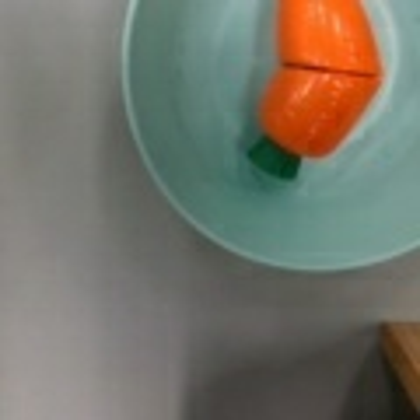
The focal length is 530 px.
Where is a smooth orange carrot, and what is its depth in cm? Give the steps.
Pixel: (337, 36)
Edge pixels: (278, 38), (372, 38)
Size in the image = 372 - 278 = 94 px
Physical size ~ 3.0 cm
Depth = focal length * physical size / size in the image = 530 * 3.0 / 94 = 16.9 cm
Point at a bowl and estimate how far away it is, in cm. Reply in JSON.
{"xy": [197, 75], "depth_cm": 19.9}
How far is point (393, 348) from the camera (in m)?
0.236
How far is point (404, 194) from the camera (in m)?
0.198
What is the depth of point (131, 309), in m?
0.242
